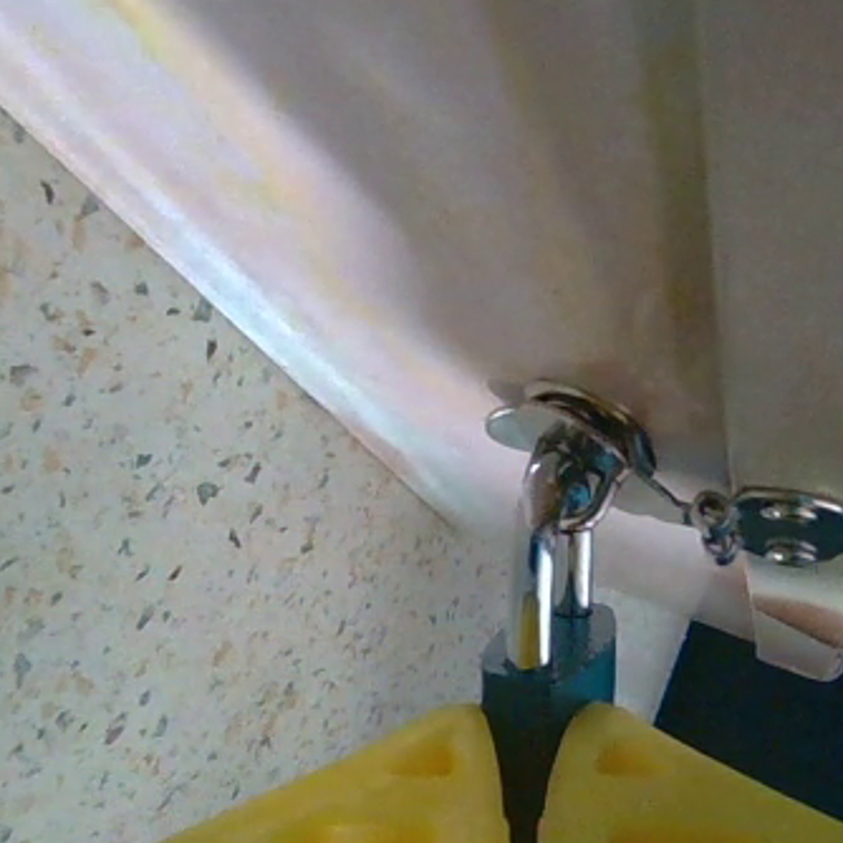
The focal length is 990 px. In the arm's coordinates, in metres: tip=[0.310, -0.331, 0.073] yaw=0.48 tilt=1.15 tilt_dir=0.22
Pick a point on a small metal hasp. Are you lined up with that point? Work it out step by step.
Small metal hasp: at (574, 432)
Spot straight below the gripper: (51, 557)
Error right in the image ≈ 0.023 m
Error up in the image ≈ 0.022 m
Image right, in the arm's axes = (cos(yaw), sin(yaw)) = (cos(0.48), sin(0.48)) = (0.887, 0.462)
Image up, in the arm's axes = (-sin(yaw), cos(yaw)) = (-0.462, 0.887)
Move = error right × image right + error up × image up = 0.023 × (0.887, 0.462) + 0.022 × (-0.462, 0.887) = (0.010, 0.030) m
Target = tip + move = (0.310, -0.331) + (0.010, 0.030) = (0.320, -0.301) m
Distance to move = √(0.010² + 0.030²) = 0.032 m
Lined up (within 0.02 m)? 0.032 ≥ 0.02, so no
